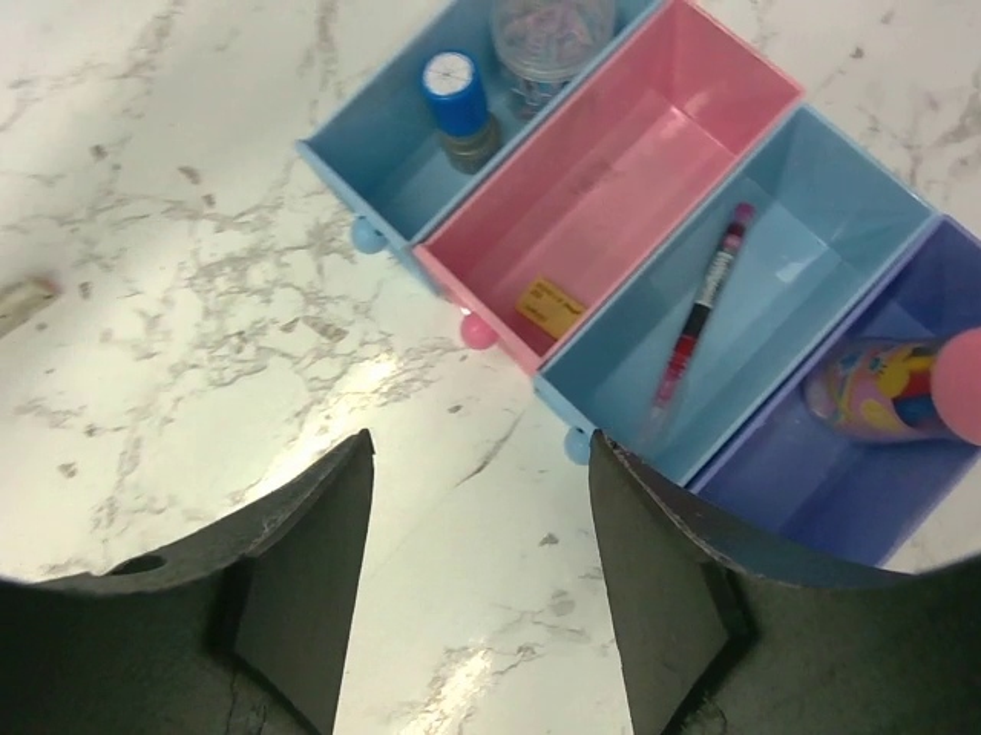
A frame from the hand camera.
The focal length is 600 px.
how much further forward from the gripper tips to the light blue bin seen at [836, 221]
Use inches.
I'd say 6.5 inches.

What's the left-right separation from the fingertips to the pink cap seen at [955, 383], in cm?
Around 15.9 centimeters right.

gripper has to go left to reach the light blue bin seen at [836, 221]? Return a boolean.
False

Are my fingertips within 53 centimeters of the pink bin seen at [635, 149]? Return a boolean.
True

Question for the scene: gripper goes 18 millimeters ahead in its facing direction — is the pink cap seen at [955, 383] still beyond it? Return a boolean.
True

